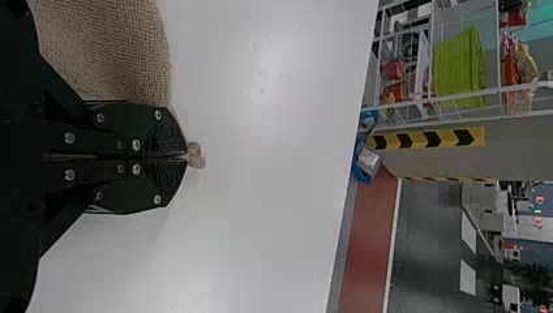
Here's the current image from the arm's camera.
depth at the surface at column 487, row 223 (metres) = 6.9
farthest of the surface at column 437, row 185 and the surface at column 493, row 138 = surface at column 437, row 185
the surface at column 391, row 162 camera depth (metres) = 2.5
the surface at column 461, row 106 depth from viewpoint (metres) = 1.4
closer to viewer the surface at column 120, row 65 vs the surface at column 397, row 99 = surface at column 120, row 65
